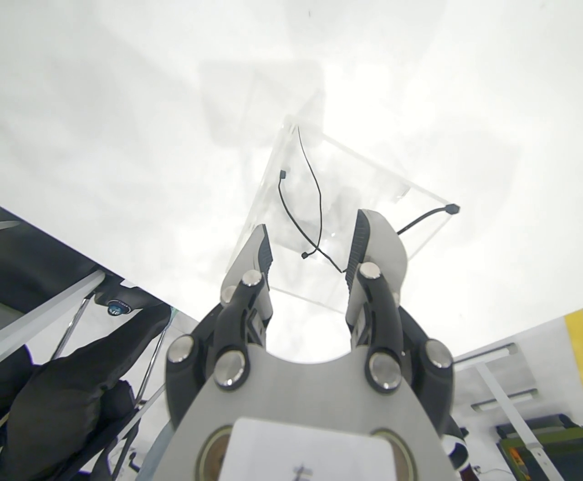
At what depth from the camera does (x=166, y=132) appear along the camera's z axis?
0.125m

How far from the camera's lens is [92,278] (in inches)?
20.71

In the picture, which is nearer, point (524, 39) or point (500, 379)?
point (524, 39)

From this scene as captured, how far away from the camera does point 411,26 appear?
0.102 meters

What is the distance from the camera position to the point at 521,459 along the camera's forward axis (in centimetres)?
168.7

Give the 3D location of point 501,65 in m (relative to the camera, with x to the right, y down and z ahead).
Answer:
(0.104, -0.086, 0.109)

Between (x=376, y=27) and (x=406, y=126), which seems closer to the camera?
(x=376, y=27)

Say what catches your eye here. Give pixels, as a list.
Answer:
- clear box [364,178]

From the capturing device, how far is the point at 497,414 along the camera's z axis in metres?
1.754

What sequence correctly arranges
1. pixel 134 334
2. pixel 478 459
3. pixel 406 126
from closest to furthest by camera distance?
pixel 406 126
pixel 134 334
pixel 478 459

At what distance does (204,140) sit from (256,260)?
0.087 meters

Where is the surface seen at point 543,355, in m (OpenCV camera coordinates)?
(1.550, 0.861, 1.335)

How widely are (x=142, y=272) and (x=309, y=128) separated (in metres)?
0.186

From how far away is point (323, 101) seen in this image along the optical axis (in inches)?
4.61

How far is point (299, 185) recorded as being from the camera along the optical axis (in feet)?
0.462

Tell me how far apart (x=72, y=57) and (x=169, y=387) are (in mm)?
169

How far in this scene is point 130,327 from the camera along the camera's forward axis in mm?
748

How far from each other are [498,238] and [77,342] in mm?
2306
